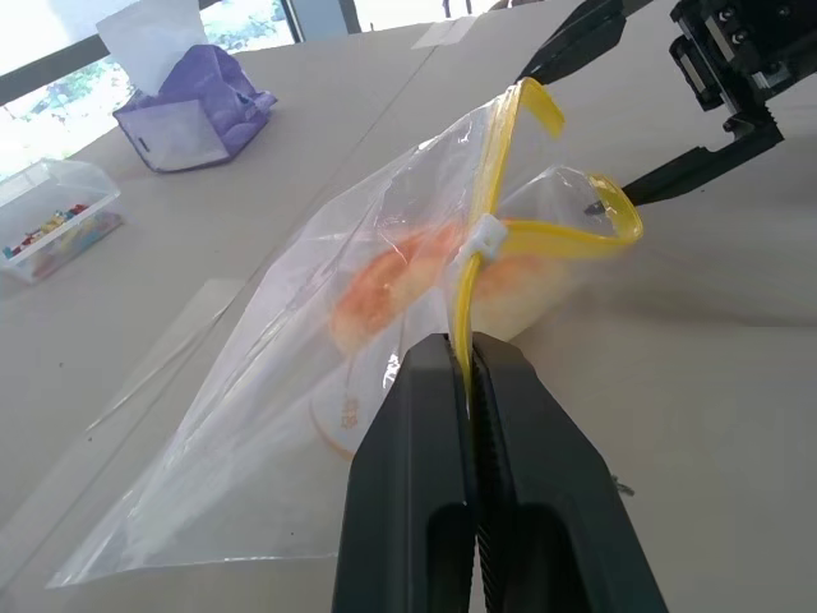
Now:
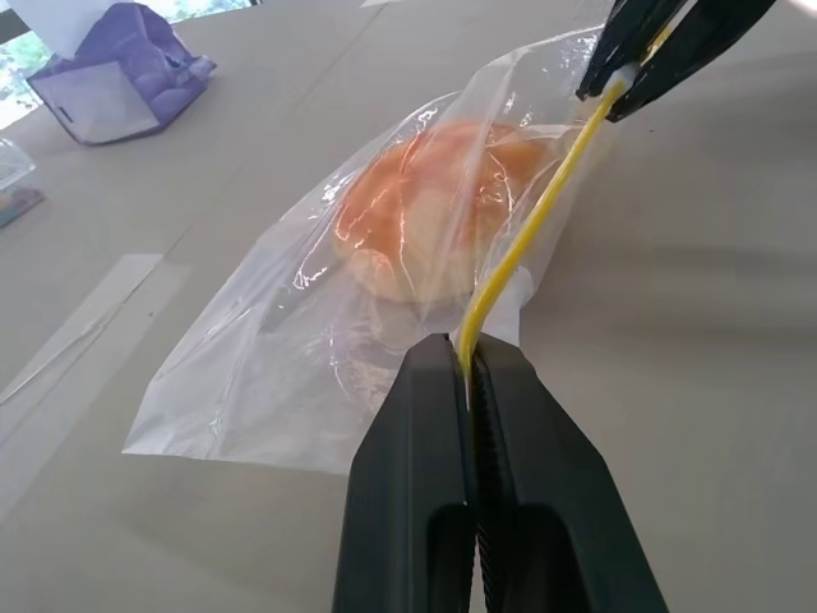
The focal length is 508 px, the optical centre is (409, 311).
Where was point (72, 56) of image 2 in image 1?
[155, 94]
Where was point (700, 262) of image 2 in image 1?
[751, 315]
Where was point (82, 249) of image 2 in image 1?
[165, 273]
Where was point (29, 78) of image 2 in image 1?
[115, 111]
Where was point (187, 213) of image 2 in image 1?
[262, 244]
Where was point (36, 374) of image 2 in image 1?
[135, 389]
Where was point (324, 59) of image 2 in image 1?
[382, 98]
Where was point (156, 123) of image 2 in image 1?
[226, 154]
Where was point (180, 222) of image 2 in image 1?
[257, 252]
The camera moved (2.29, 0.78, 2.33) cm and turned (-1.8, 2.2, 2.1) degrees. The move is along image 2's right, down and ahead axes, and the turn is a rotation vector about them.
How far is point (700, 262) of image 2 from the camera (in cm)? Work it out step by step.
In image 1: (751, 315)
Lens distortion: small
With the camera's turn undone = (751, 315) rotated by (1.8, -2.2, -2.1) degrees = (723, 287)
Shift in y = 287 - 262 = 25 px
Pixels from centre = 287 - 311 = -24 px
Depth = (focal length * move down - pixels from centre * move ahead) / shift = (508 * 0.78 - (-24) * 2.33) / 25 = (396.24 - (-55.92)) / 25 = 452.16 / 25 = 18.1 cm
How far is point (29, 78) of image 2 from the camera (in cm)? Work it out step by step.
In image 1: (115, 111)
Lens distortion: small
With the camera's turn undone = (115, 111) rotated by (1.8, -2.2, -2.1) degrees = (77, 99)
Shift in x = 77 - 29 = 48 px
Pixels from centre = 77 - 409 = -332 px
Depth = (focal length * move right - pixels from centre * move ahead) / shift = (508 * 2.29 - (-332) * 2.33) / 48 = (1163.32 - (-773.56)) / 48 = 1936.88 / 48 = 40.4 cm
